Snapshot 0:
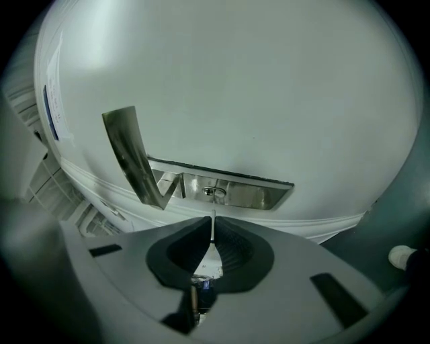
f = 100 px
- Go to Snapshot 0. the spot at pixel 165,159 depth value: 15 centimetres
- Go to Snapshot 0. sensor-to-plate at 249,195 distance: 16 centimetres
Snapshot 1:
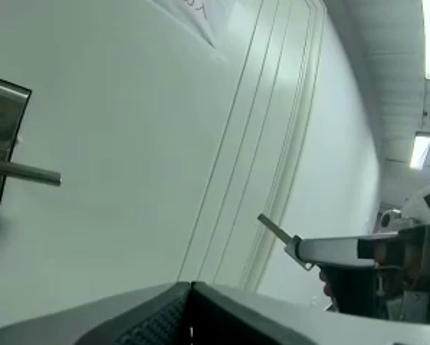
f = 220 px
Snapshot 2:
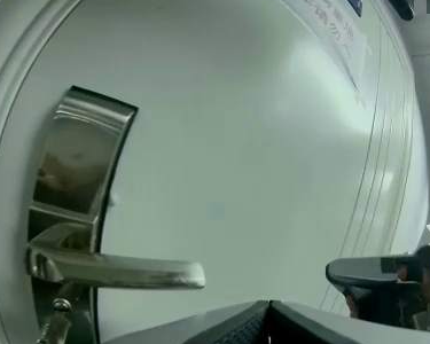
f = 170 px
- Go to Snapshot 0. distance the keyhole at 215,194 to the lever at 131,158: 13 centimetres
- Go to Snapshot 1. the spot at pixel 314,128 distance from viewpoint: 103 centimetres
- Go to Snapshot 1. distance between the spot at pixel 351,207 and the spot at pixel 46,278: 237 centimetres
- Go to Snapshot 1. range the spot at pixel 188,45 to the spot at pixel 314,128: 78 centimetres
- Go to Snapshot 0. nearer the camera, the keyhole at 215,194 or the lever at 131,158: the lever
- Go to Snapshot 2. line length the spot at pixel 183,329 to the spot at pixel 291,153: 25 centimetres
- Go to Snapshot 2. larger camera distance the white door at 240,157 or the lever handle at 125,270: the white door
